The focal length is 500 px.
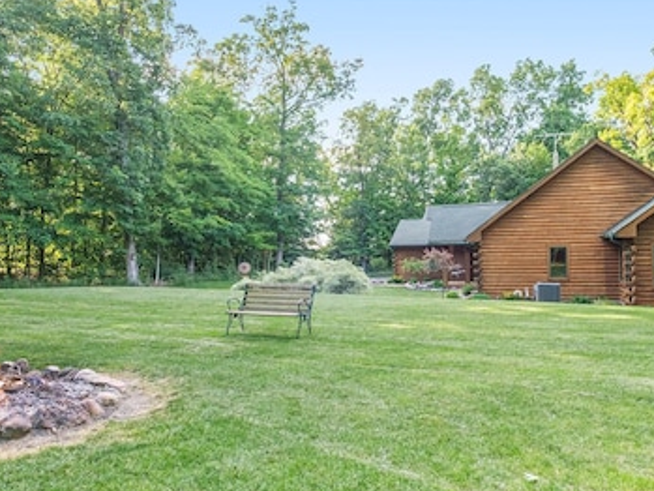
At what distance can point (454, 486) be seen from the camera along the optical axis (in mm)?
3250

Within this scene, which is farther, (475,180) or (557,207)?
(475,180)

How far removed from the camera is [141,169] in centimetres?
2477

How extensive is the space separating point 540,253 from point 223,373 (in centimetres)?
1675

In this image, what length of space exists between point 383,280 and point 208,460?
102ft

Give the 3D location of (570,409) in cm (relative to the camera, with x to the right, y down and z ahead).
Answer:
(236, 159, 478)

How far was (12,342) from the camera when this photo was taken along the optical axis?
26.1 feet

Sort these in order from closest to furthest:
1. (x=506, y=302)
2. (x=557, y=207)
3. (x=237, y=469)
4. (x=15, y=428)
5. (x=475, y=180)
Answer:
1. (x=237, y=469)
2. (x=15, y=428)
3. (x=506, y=302)
4. (x=557, y=207)
5. (x=475, y=180)

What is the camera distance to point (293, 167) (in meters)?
36.8

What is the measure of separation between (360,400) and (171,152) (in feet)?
82.3

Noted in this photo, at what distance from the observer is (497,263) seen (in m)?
20.4

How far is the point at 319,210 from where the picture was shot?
38.7 metres

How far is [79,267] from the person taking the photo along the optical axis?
2595 cm

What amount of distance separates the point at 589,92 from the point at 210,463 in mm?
55783

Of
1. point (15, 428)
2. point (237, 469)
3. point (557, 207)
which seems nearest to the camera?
point (237, 469)

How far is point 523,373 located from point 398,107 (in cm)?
4711

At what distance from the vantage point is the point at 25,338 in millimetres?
8301

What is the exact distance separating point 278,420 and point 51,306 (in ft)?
35.4

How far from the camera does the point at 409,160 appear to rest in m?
47.2

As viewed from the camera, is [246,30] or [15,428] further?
[246,30]

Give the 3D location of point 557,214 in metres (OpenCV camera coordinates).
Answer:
(9.01, -1.20, 19.55)

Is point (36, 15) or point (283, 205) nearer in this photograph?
point (36, 15)

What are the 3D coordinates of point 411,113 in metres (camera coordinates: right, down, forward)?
(8.50, -13.24, 50.76)
